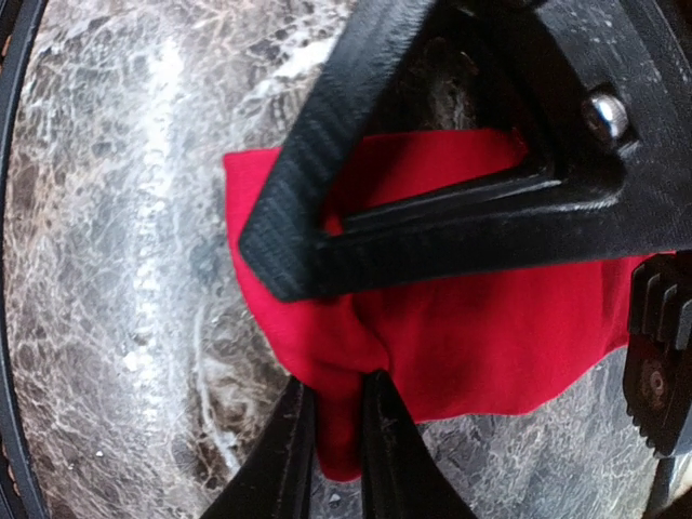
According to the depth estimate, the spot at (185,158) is 8 centimeters from the camera.
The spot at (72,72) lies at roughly 7 centimeters from the camera.
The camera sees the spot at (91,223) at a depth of 8 centimeters.
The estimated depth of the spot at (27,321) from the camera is 8 centimeters.
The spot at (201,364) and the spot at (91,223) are 5 centimeters apart.
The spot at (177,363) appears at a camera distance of 9 centimeters.
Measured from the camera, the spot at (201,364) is 9 centimeters away.
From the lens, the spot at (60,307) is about 8 centimeters away.
